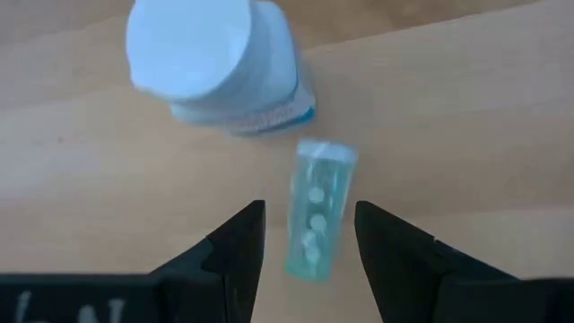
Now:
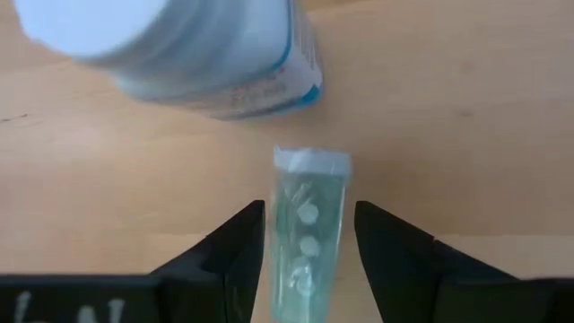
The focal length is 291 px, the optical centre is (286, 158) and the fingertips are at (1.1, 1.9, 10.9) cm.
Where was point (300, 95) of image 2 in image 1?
[301, 115]
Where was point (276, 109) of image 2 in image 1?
[281, 127]
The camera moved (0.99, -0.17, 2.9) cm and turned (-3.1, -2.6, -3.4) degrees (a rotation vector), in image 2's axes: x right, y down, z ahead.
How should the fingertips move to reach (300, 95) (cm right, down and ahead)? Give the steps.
Match in image 1: (301, 115)
Lens distortion: small
Without the rotation = (301, 115) rotated by (3.1, 2.6, 3.4) degrees = (318, 100)
Disparity in x = 318 - 300 = 18 px
Pixels from centre = 318 - 286 = 32 px
Depth = (focal length * move right - pixels from centre * move ahead) / disparity = (291 * 0.99 - 32 * 2.9) / 18 = (288.09 - 92.8) / 18 = 195.29 / 18 = 10.8 cm
Right of the camera = (x - centre x) * depth / focal length = (300 - 286) * 10.8 / 291 = 0.5 cm
Down from the camera = (y - centre y) * depth / focal length = (95 - 158) * 10.8 / 291 = -2.3 cm
From the fingertips = (right, down, depth) - fingertips = (0.5, -2.3, 10.8) - (1.1, 1.9, 10.9) = (-0.6, -4.2, -0.1) cm
Is that point where the fingertips would close? no
